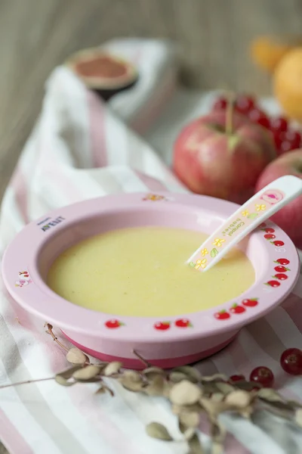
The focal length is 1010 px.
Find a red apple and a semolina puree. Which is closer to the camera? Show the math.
Red apple: pixel (222, 156), depth ~ 69.1 cm
Semolina puree: pixel (146, 274), depth ~ 55.0 cm
Compare the depths: 55.0 < 69.1
Answer: semolina puree
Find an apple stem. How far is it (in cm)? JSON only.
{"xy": [229, 114], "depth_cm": 69.6}
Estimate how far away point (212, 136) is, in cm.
70.1
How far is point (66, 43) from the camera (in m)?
1.04
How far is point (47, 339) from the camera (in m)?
0.55
